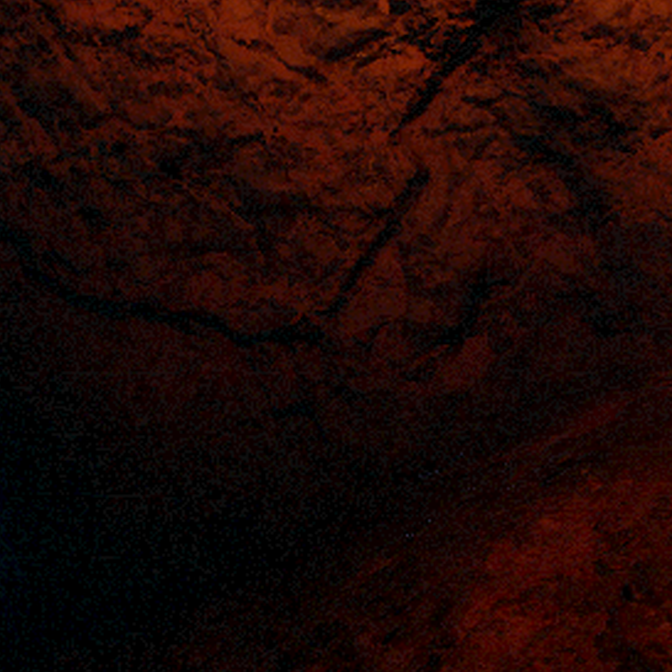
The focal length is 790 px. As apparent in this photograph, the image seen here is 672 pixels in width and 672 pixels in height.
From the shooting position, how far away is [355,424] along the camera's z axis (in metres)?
3.91

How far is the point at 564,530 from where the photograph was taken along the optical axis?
103 inches

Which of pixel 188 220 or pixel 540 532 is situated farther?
pixel 188 220

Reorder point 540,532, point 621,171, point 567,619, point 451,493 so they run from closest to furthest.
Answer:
point 567,619
point 540,532
point 451,493
point 621,171

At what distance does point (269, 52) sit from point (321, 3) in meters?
0.32

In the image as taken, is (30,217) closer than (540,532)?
No

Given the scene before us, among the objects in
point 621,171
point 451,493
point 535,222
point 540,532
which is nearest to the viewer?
point 540,532

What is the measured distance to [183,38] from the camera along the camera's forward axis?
158 inches

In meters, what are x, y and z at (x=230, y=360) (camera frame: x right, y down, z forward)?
(-0.55, 0.15, 4.07)

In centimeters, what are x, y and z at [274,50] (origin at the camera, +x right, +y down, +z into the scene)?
(-30, -130, 404)

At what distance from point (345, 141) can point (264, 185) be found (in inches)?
18.1

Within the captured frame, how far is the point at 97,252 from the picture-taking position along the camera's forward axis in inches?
166

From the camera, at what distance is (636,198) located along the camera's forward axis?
393 centimetres

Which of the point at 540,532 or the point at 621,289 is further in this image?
the point at 621,289

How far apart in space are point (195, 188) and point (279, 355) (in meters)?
0.98

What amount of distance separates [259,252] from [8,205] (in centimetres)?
134

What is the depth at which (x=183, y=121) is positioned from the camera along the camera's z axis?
4172mm

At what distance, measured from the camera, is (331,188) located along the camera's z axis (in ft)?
13.8

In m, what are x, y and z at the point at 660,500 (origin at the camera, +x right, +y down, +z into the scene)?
(1.03, 0.54, 2.50)

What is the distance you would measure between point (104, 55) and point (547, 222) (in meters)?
2.32

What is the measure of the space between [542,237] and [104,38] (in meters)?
2.34

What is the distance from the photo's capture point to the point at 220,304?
4.17m

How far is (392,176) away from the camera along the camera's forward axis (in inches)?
164
